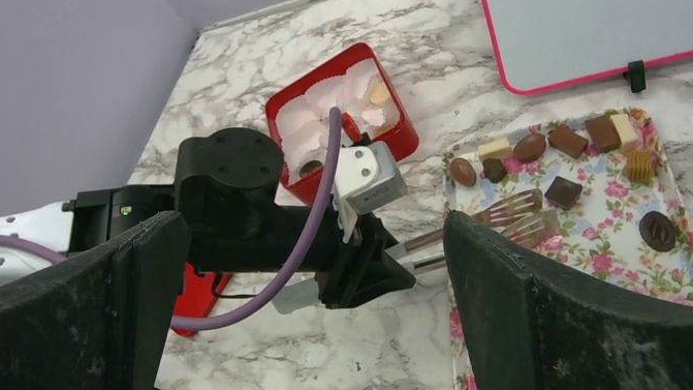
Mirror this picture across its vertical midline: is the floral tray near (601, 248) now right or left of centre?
Left.
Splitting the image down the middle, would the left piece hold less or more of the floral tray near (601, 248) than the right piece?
Less.
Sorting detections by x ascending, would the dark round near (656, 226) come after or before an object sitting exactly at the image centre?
After.
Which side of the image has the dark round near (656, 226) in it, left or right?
Right.
